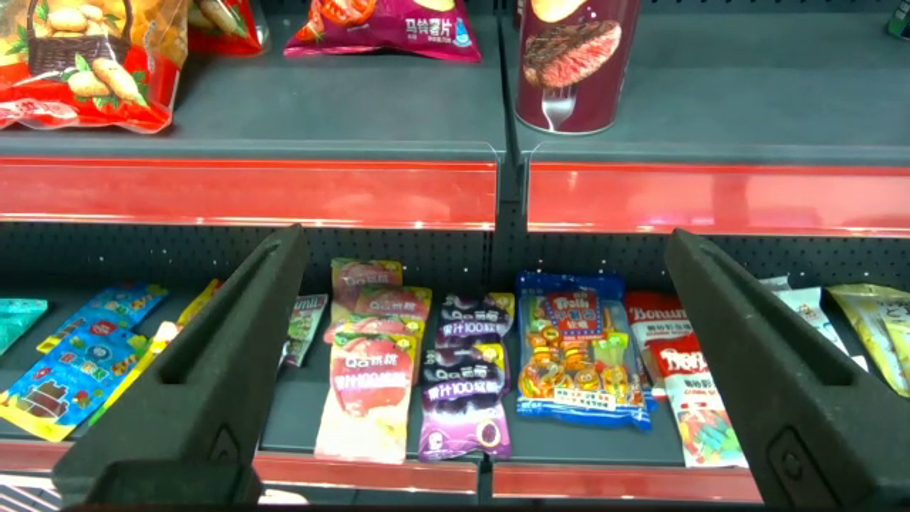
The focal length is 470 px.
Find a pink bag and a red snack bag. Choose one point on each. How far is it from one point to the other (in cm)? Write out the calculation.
Pink bag: at (380, 26), depth ≈ 37.6 cm
Red snack bag: at (86, 57), depth ≈ 29.0 cm
Difference across the image ≈ 18.3 cm
Depth difference = 37.6 - 29.0 = 8.6 cm
Distance = √(difference across the image² + depth difference²) = √(18.3² + 8.6²) = 20.2 cm
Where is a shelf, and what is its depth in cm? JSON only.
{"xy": [356, 115], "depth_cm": 30.8}
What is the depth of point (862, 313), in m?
0.69
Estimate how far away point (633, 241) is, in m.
0.69
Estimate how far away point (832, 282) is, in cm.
75.2
